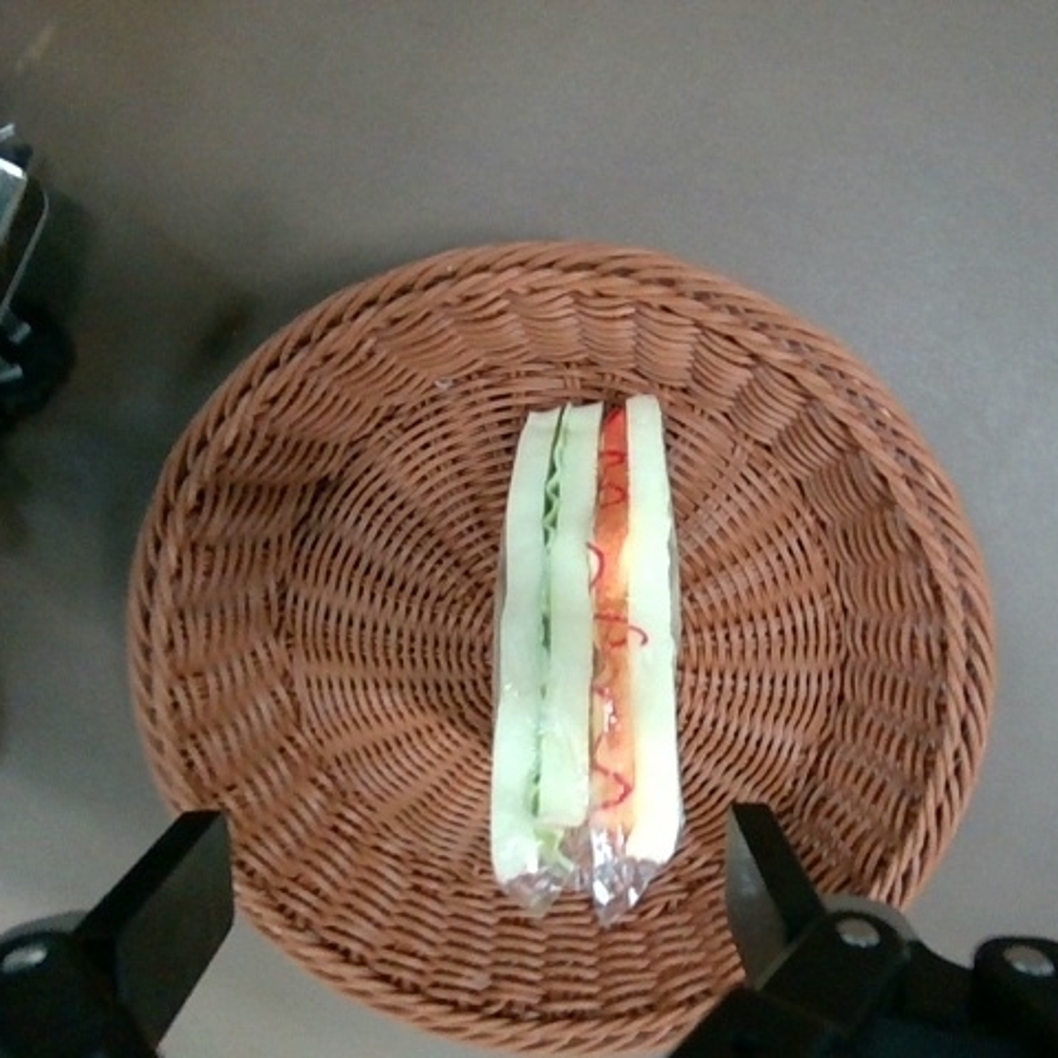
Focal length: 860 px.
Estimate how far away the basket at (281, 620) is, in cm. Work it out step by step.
True size ≈ 27.3 cm
Opposite edges: (348, 289), (726, 928)
Size in pixels = √((726 − 348)² + (928 − 289)²) = 742 px
Depth = focal length × true size ÷ size in pixels = 860 × 27.3 ÷ 742 = 31.6 cm
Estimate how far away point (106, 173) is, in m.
0.309
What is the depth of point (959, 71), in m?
0.286
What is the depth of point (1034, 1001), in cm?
9.2
